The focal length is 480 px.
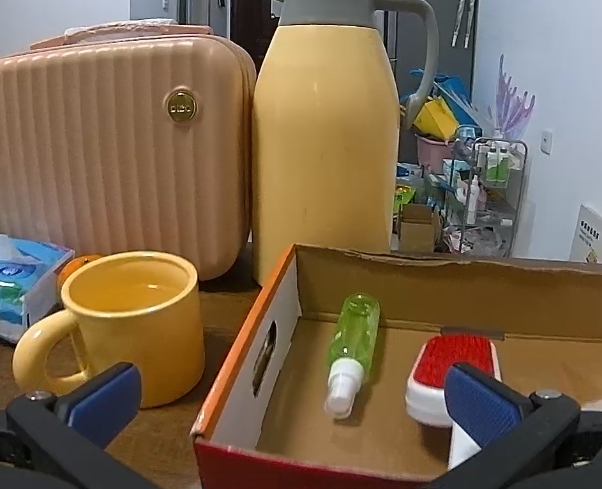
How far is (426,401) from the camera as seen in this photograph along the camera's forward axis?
0.780 ft

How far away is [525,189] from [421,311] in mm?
1737

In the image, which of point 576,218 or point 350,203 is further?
point 576,218

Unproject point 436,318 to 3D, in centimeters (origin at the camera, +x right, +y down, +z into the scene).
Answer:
(11.5, 6.2, 39.2)

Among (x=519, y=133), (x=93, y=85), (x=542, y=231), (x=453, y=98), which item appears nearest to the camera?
(x=93, y=85)

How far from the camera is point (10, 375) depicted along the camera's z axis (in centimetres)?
31.5

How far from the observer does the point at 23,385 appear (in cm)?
25.2

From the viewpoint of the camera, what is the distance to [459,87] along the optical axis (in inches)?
95.12

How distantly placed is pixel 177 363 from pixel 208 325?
0.10 m

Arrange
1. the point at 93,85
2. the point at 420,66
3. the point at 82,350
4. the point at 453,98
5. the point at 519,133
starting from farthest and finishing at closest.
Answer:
the point at 420,66
the point at 453,98
the point at 519,133
the point at 93,85
the point at 82,350

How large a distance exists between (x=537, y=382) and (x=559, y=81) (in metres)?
1.59

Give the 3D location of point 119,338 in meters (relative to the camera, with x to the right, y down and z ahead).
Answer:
(-0.111, 0.057, 0.273)

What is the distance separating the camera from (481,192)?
77.34 inches

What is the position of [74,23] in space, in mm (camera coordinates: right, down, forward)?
(-1300, -1279, 2318)

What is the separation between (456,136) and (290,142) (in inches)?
78.43

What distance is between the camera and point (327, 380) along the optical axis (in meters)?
0.34

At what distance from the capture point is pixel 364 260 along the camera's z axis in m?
0.38

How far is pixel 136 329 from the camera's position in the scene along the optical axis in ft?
0.90

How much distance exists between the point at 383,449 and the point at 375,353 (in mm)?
102

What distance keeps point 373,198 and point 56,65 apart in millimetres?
316

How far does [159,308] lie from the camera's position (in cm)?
27.8

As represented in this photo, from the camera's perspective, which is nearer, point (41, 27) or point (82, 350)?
point (82, 350)
